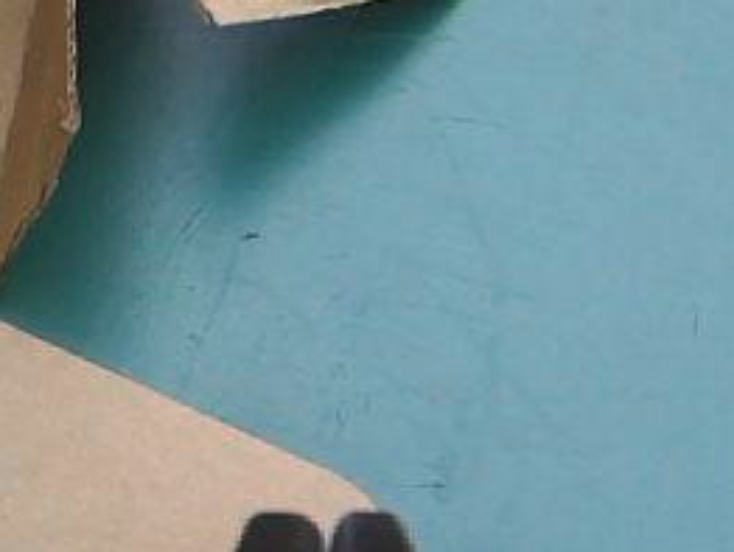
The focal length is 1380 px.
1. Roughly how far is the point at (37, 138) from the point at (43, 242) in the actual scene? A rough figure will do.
3 cm.
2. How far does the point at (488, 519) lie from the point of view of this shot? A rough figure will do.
30 cm.
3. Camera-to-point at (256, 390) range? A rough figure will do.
30 cm.
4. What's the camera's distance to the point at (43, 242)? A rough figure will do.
30 cm.
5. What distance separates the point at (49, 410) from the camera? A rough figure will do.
29 cm.
